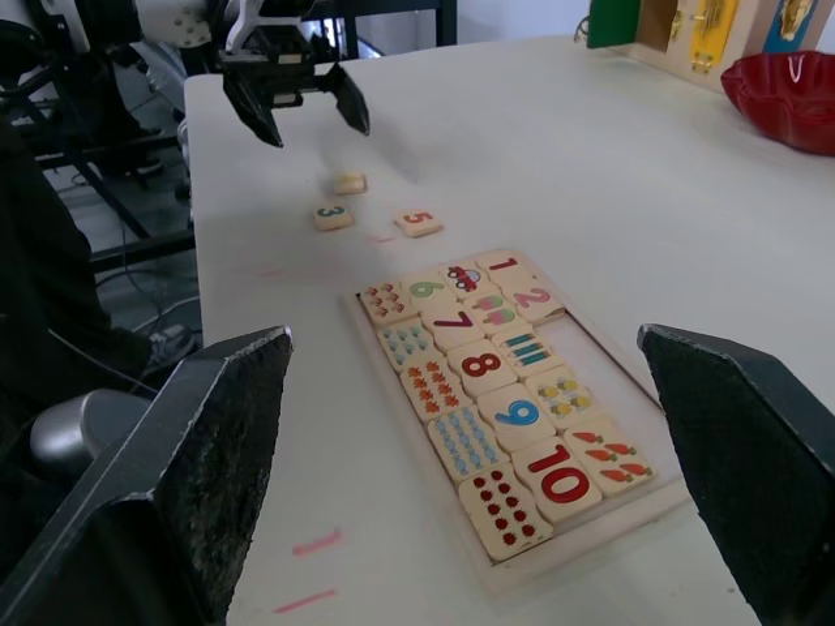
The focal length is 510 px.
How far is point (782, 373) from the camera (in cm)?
7.0
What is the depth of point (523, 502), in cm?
21.4
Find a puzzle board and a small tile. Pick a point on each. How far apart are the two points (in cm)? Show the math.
Puzzle board: at (538, 391), depth ≈ 25.9 cm
Small tile: at (500, 507), depth ≈ 21.3 cm
Gap across the image ≈ 5.0 cm
Depth gap = 25.9 − 21.3 = 4.6 cm
Total distance = √(gap across the image² + depth gap²) = √(5.0² + 4.6²) = 6.8 cm
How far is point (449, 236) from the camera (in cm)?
38.0
